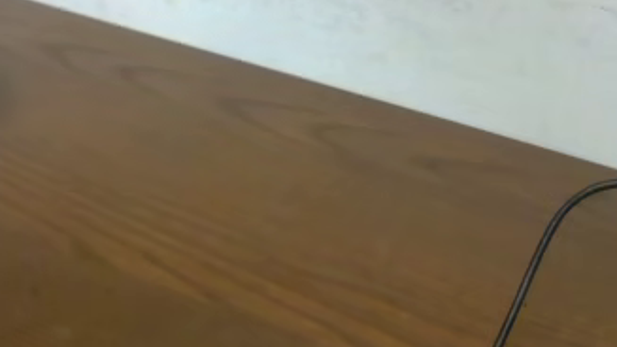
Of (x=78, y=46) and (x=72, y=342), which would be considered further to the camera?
(x=78, y=46)

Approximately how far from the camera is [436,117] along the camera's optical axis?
613 mm

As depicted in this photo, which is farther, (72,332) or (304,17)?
(304,17)

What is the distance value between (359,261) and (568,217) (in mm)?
187

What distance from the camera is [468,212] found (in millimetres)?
461

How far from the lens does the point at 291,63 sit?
0.67m

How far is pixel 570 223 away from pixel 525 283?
0.10 metres

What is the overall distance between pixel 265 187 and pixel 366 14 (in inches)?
9.22

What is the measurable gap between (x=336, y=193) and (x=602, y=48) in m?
0.28

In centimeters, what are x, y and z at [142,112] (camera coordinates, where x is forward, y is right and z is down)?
(56.5, -13.9, -5.1)

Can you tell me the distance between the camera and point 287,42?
65.9 cm

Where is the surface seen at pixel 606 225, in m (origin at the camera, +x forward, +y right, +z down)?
(0.456, 0.237, 0.040)

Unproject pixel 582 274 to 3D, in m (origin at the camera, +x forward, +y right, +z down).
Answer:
(0.399, 0.190, 0.070)

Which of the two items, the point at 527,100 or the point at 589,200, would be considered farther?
the point at 527,100

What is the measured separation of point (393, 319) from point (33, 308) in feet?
0.64

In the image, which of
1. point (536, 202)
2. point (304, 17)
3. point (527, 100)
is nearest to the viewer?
point (536, 202)

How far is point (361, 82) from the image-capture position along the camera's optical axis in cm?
64.3

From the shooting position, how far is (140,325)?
340 mm

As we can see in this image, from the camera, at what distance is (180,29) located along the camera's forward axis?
0.71 metres

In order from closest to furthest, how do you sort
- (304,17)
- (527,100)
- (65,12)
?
1. (527,100)
2. (304,17)
3. (65,12)

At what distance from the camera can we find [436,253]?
41.1 centimetres

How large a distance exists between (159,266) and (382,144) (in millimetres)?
242

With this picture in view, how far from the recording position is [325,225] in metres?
0.43
